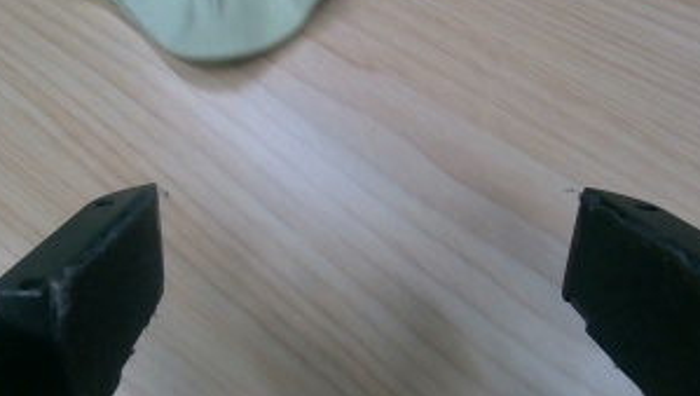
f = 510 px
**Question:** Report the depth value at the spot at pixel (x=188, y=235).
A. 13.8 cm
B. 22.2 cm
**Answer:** A

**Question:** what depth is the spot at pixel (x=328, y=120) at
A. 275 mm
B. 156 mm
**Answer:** B

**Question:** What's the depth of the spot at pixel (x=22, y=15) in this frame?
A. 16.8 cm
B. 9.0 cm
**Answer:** A

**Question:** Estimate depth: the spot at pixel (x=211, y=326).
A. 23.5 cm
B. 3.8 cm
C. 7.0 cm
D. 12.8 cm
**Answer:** D

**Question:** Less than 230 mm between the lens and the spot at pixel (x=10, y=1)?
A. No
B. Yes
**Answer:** B

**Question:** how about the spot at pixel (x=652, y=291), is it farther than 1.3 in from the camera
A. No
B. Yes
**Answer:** B

